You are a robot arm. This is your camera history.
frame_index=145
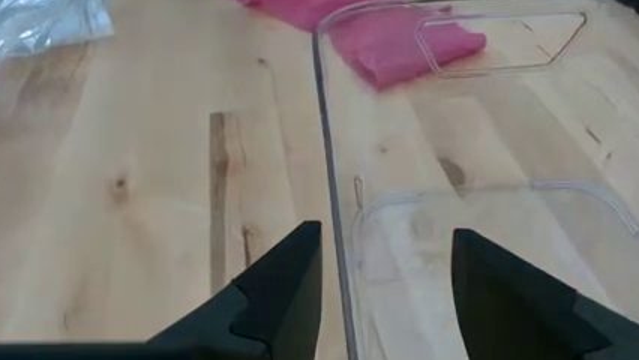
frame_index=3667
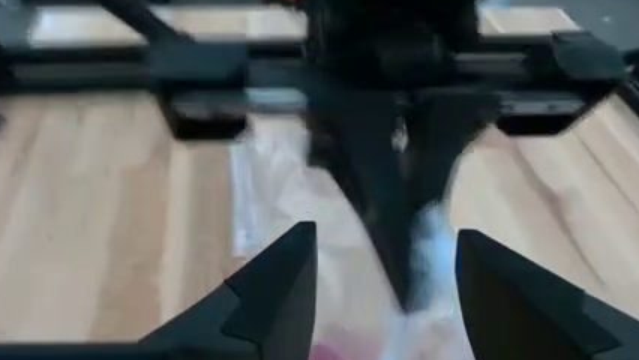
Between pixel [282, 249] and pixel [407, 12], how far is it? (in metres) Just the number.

0.126

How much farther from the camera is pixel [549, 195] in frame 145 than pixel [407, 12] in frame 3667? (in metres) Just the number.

0.077

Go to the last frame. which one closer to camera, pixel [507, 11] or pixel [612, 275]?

pixel [612, 275]

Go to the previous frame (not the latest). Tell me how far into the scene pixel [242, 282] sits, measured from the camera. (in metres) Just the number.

0.076

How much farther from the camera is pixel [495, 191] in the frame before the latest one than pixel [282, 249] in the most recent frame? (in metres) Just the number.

0.173

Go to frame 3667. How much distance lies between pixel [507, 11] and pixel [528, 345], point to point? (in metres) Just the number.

0.744

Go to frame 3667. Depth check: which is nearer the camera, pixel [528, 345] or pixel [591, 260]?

pixel [528, 345]

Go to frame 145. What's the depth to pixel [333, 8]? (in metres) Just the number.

0.411

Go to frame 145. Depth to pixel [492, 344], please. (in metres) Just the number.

0.082

